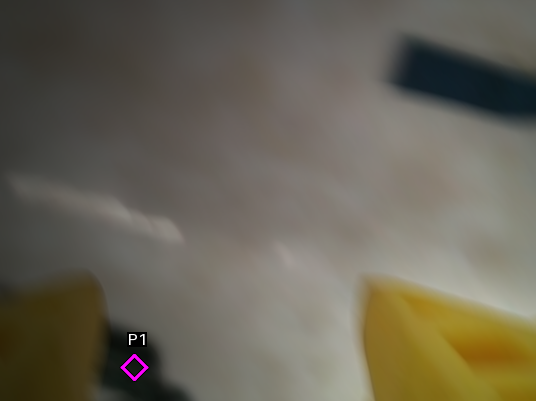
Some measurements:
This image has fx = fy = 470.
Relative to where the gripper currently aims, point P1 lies 47mm left and 132mm down.
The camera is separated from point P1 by 229mm.
